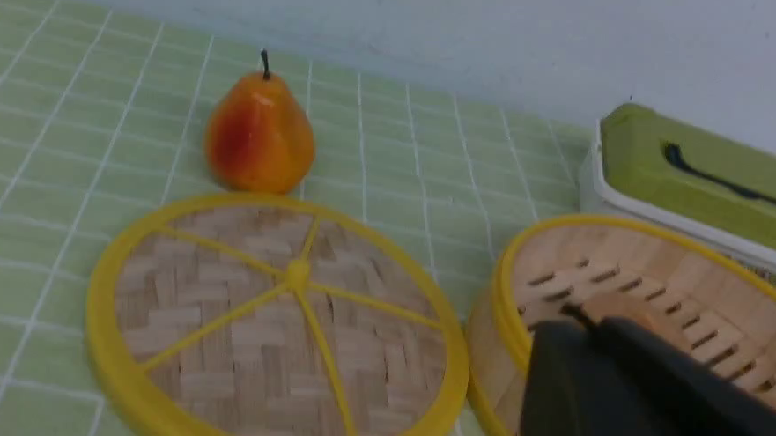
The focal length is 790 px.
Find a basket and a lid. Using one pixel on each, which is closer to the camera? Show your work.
Basket: pixel (614, 262), depth ≈ 52.5 cm
Lid: pixel (270, 328), depth ≈ 44.4 cm
Depths: 44.4 < 52.5
Answer: lid
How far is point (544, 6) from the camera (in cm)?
74.1
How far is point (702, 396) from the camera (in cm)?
9.3
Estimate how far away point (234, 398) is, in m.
0.40
